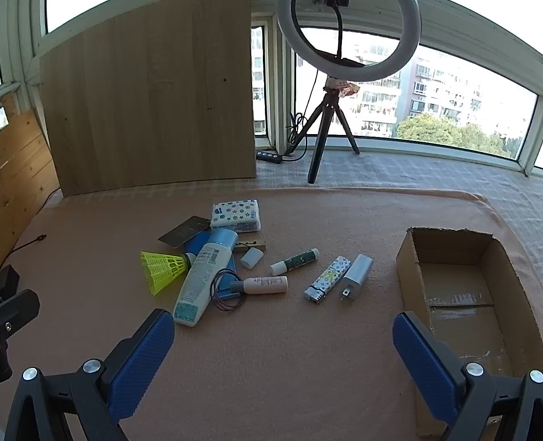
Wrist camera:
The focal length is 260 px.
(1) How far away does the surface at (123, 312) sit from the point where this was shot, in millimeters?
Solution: about 302 millimeters
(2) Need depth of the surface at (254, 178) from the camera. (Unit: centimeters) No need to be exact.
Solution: about 54 centimeters
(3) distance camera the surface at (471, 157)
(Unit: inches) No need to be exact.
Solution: about 24 inches
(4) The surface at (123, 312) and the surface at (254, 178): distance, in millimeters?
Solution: about 362 millimeters
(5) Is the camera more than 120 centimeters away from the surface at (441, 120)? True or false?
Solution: false
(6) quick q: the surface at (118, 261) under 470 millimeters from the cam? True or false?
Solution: true
